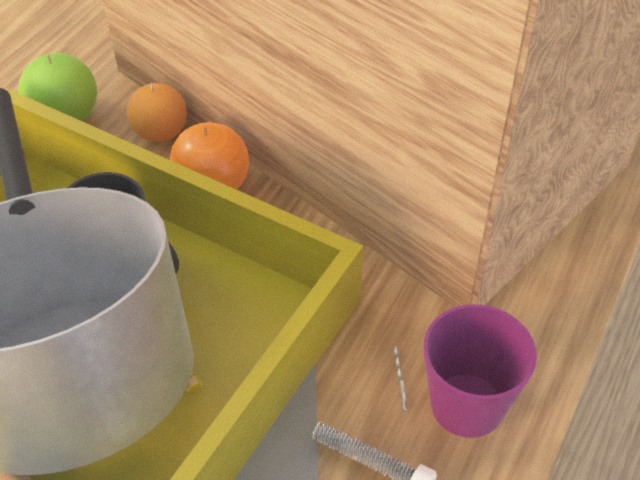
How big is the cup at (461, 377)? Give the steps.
Real size ≈ 10.2 cm
Edge pixels: (435, 417), (506, 312)
Size in pixels = sqrt((506 - 435)^2 + (417 - 312)^2) = 127 px
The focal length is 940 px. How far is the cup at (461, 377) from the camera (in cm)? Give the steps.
Distance from the camera = focal length * real size / size in pixels = 940 * 10.2 / 127 = 75.5 cm
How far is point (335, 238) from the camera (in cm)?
79.0
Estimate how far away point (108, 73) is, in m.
1.05
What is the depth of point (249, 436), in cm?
71.9
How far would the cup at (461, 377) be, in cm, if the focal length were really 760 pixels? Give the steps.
Distance from the camera = focal length * real size / size in pixels = 760 * 10.2 / 127 = 61.0 cm
